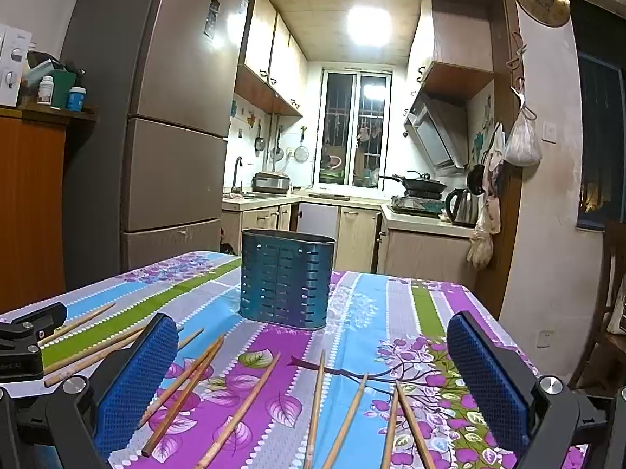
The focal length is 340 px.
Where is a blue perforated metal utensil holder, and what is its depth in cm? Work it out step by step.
Position in the image: (285, 267)
Opposite edges: (241, 274), (329, 283)
Apparent span = √((329 − 241)² + (283 − 274)²) = 88 px
Physical span ≈ 14.0 cm
Distance from the camera = focal length × physical span ÷ apparent span = 340 × 14.0 ÷ 88 = 54.1 cm
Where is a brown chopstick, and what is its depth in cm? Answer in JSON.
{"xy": [213, 450], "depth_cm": 21.8}
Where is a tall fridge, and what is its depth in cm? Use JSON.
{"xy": [155, 39], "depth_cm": 85.9}
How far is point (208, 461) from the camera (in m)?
0.205
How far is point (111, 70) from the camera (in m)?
0.901
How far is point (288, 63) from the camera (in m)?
2.784
